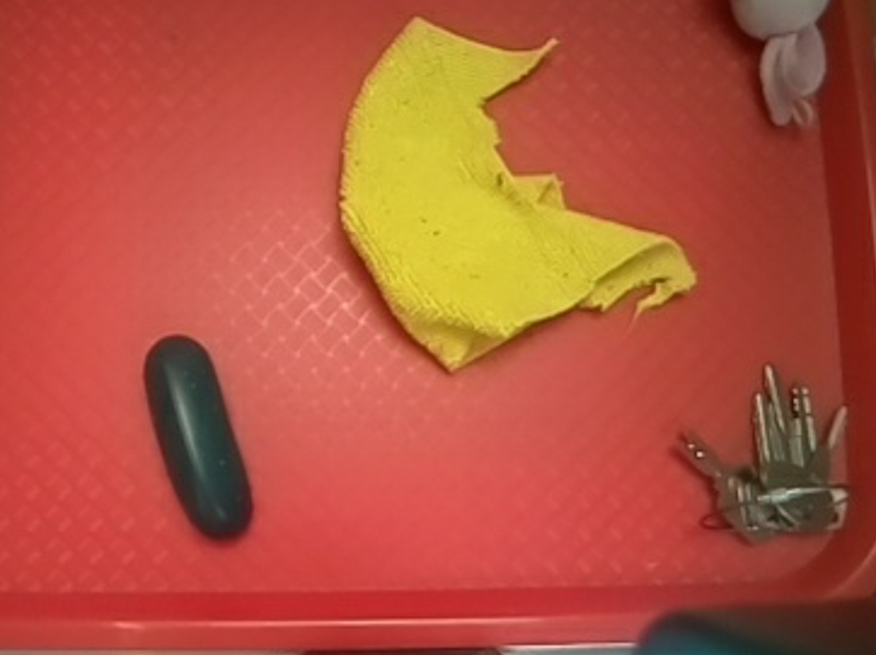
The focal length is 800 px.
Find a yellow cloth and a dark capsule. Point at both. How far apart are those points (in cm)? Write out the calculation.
Yellow cloth: pixel (487, 209), depth ≈ 26.9 cm
Dark capsule: pixel (197, 438), depth ≈ 26.7 cm
Offset in the image plane ≈ 12.5 cm
Depth offset = 26.9 - 26.7 = 0.2 cm
Straight-line distance = √(offset in the image plane² + depth offset²) = √(12.5² + 0.2²) = 12.5 cm
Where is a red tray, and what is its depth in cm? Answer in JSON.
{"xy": [330, 581], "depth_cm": 28.2}
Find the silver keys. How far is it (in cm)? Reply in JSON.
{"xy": [773, 472], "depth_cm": 28.1}
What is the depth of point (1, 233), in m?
0.287
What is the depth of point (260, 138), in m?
0.290
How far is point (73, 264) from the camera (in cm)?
28.6
